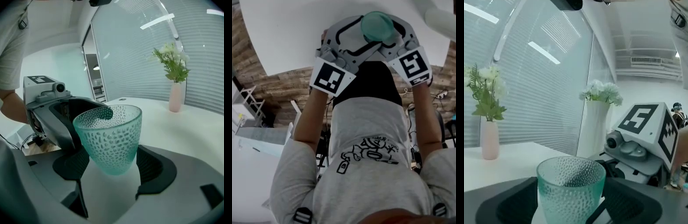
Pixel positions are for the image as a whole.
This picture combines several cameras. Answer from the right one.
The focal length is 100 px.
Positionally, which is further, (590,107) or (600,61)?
(600,61)

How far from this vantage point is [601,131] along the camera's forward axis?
30.3cm

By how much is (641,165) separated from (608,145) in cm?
6.0

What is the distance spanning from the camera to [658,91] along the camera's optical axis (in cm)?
296.3

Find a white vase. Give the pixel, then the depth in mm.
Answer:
(593,136), 295 mm

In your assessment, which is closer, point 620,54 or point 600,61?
point 600,61

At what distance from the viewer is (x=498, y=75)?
30.7 centimetres

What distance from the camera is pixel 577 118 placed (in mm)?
1262

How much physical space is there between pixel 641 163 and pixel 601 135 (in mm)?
201

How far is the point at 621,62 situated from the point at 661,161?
13.009 ft

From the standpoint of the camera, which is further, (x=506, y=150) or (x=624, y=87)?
(x=624, y=87)

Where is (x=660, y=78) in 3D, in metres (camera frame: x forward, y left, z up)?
(3.024, -2.878, 1.286)

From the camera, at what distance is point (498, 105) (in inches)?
12.17

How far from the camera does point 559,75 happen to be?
91.4 cm

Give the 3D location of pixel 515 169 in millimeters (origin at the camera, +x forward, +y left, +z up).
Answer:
(239, 178, -161)

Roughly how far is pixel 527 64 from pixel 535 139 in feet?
1.724

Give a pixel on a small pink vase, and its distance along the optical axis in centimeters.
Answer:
(489,140), 25.3 centimeters

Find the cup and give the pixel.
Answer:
(569, 193)

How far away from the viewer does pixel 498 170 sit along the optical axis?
0.679ft

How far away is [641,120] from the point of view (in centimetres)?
12.7
